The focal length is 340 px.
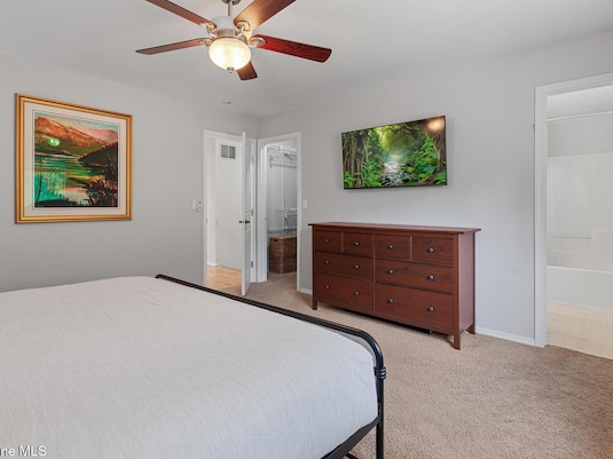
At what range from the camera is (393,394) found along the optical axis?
2.17 metres

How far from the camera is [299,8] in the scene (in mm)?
2245

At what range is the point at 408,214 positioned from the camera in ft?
12.0

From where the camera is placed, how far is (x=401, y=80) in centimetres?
358

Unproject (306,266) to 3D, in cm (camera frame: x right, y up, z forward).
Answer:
(-1, -49, 460)

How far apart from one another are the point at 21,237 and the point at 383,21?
11.4 feet

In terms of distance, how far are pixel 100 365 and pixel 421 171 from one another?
316cm

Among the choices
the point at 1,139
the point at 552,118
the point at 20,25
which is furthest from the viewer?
the point at 552,118

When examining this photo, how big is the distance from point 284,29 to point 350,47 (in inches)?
23.8

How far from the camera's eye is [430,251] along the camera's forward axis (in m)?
2.97

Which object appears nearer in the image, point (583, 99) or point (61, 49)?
point (61, 49)

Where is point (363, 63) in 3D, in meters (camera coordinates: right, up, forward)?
(0.52, 1.51, 3.14)

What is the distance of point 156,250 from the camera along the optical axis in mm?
3896

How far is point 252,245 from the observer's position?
16.6 feet

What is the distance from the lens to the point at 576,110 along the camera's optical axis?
4371mm

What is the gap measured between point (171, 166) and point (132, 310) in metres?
2.74

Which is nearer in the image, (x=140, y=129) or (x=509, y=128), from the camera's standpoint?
(x=509, y=128)

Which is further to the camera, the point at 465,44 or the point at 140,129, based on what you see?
the point at 140,129

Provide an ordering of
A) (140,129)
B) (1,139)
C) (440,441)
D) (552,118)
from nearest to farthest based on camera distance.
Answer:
(440,441) → (1,139) → (140,129) → (552,118)

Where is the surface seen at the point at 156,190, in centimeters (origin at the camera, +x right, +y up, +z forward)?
(-172, 45, 388)

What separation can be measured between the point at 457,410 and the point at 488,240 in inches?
66.5

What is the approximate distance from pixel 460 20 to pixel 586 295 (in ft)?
11.6

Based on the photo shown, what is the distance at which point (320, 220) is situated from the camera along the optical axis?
442cm
